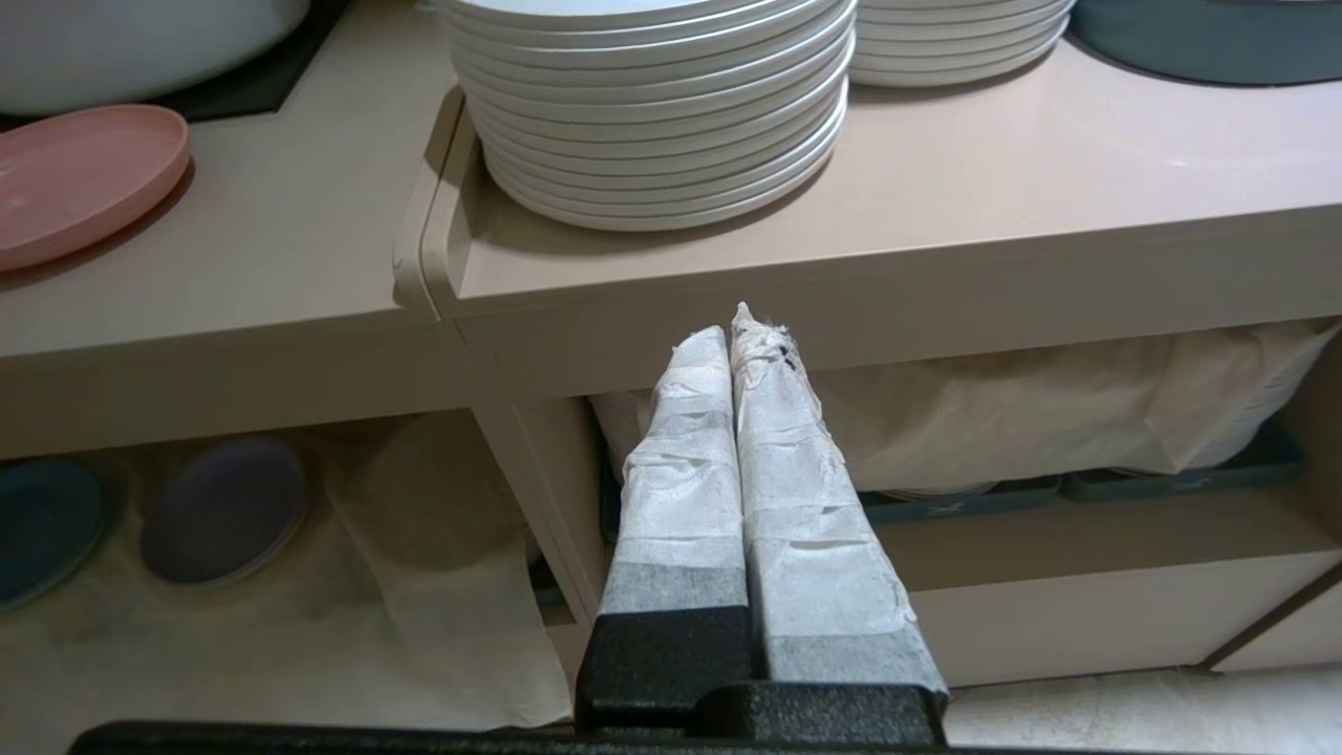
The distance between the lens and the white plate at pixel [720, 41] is 31 cm.
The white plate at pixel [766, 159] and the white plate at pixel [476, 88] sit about 16 cm from each other.
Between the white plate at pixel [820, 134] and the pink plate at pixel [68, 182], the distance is 54 cm.
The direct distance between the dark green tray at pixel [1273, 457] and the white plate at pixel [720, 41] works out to 84 cm.
